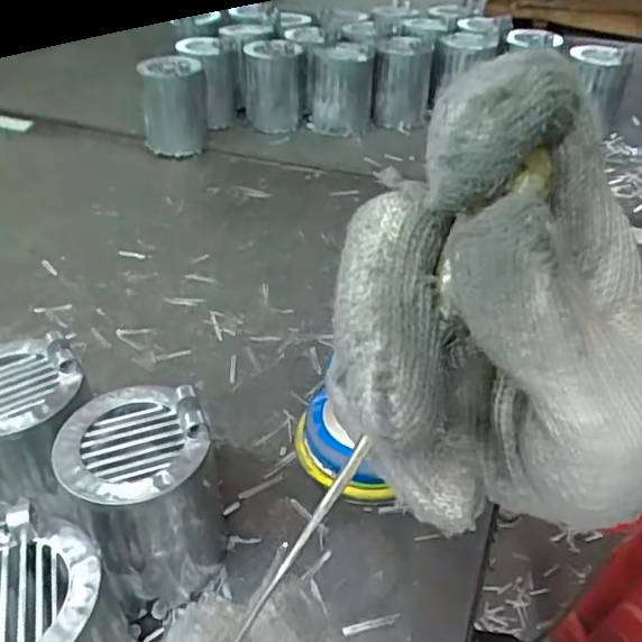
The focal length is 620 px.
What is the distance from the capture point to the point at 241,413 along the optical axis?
53.1 centimetres

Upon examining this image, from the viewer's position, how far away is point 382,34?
97.0 cm

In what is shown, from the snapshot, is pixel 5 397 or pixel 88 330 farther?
pixel 88 330

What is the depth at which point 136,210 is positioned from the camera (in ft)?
2.579

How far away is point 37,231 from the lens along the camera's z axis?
0.761 m

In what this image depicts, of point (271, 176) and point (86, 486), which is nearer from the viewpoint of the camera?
point (86, 486)

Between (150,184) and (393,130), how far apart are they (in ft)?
1.307

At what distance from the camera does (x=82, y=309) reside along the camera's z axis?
2.089ft

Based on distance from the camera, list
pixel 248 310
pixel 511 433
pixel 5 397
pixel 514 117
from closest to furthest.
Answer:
1. pixel 514 117
2. pixel 511 433
3. pixel 5 397
4. pixel 248 310

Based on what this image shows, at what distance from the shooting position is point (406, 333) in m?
0.137

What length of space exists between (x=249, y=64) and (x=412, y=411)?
92.5 cm

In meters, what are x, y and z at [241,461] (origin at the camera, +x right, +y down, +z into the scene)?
(-0.062, 0.111, 0.492)

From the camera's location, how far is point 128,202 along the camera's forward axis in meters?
0.796

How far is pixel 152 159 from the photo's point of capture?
2.984 ft

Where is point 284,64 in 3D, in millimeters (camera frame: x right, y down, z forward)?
(-56, -394, 959)

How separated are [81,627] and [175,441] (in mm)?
110

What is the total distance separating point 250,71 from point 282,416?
2.104 feet

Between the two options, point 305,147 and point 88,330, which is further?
point 305,147

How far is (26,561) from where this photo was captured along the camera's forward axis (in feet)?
1.002

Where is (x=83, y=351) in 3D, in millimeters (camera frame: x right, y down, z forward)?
(-222, 29, 586)

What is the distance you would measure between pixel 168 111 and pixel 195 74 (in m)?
0.064

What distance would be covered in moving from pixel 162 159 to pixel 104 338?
39.4 cm

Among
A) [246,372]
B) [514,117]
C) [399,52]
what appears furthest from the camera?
[399,52]
